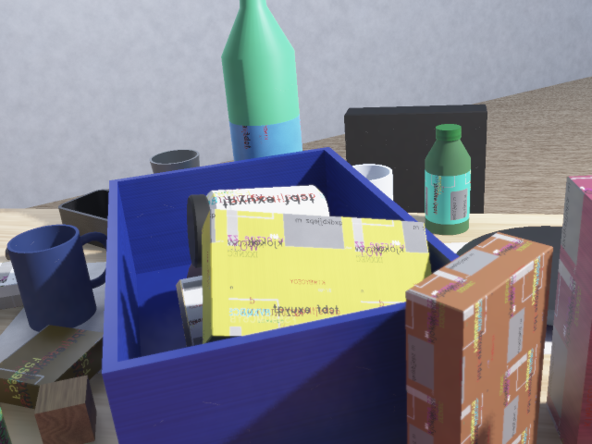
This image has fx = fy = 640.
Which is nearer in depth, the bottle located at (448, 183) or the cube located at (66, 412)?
the cube
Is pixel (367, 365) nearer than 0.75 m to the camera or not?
yes
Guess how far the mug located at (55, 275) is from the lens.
0.633 m
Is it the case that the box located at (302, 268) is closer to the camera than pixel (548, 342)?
yes
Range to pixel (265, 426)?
0.420 m
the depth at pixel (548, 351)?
0.558 m
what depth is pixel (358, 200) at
0.664 m
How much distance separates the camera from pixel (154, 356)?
0.387 m
